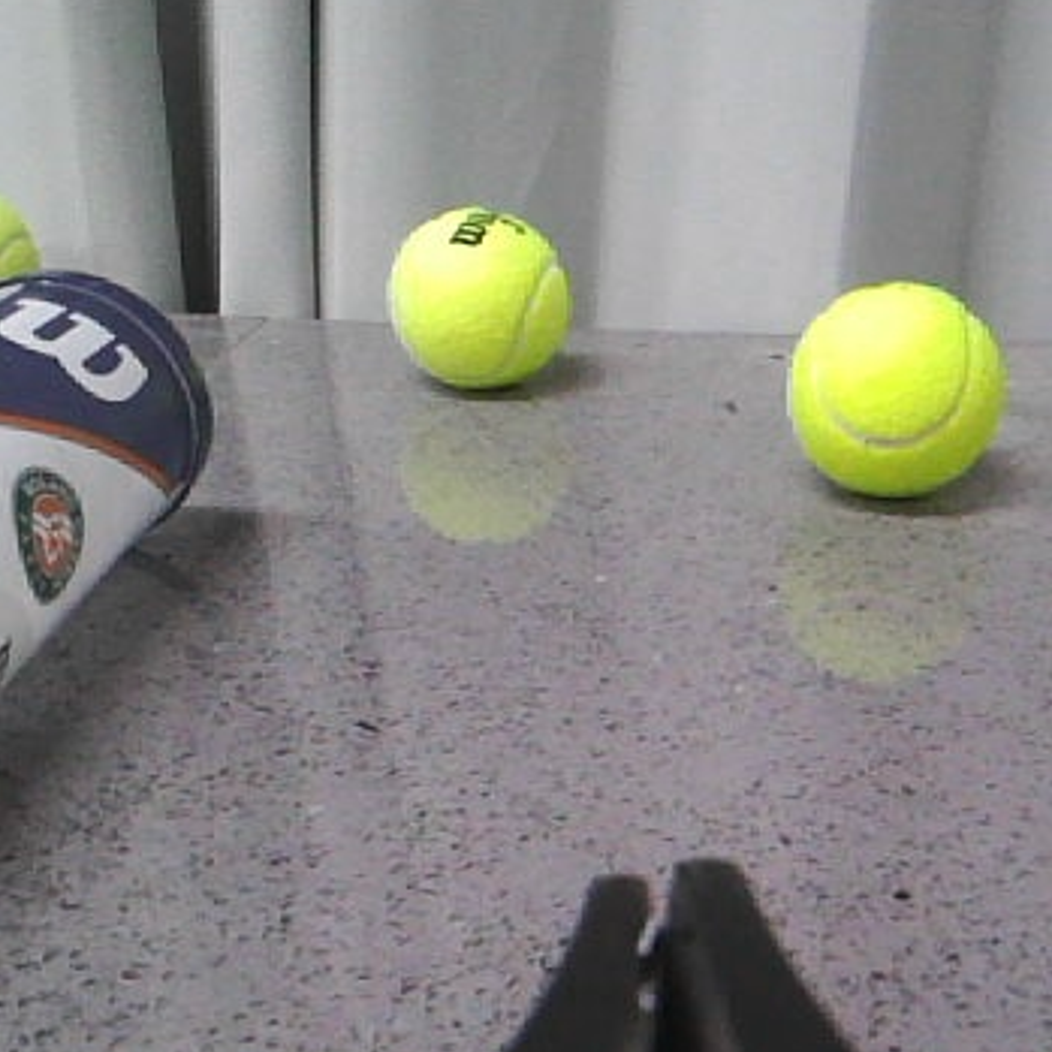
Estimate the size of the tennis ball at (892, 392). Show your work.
Physical size ≈ 6.4 cm
Edges: (819, 466), (970, 315)
Size in the image = √((970 - 819)² + (466 - 315)²) = 214 px
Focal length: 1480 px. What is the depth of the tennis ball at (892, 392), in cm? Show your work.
Depth = focal length · physical size / size in the image = 1480 · 6.4 / 214 = 44.3 cm
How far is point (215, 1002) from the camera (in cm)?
24.5
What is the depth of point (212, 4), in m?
0.62
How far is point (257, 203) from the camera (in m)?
0.65
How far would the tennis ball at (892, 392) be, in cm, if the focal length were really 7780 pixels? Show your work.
Depth = focal length · physical size / size in the image = 7780 · 6.4 / 214 = 232.7 cm
